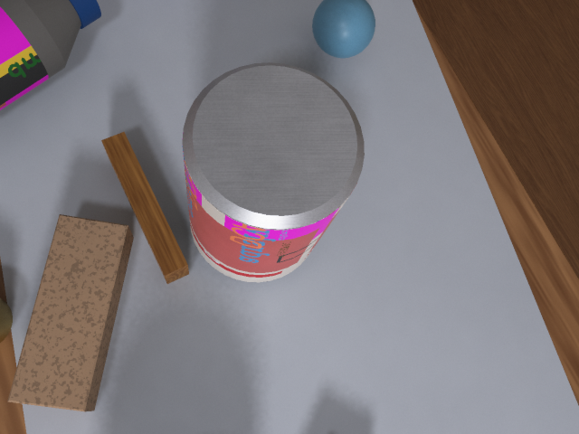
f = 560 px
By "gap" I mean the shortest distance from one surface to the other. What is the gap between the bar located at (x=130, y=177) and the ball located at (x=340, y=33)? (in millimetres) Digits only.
133

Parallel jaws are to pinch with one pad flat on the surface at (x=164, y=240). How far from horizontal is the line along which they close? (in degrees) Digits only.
90

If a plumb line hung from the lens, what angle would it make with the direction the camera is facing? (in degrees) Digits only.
20

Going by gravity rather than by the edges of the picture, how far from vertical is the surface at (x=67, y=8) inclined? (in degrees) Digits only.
37

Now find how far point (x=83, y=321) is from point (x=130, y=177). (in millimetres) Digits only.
79

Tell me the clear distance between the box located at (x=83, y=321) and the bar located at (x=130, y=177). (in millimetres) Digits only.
6

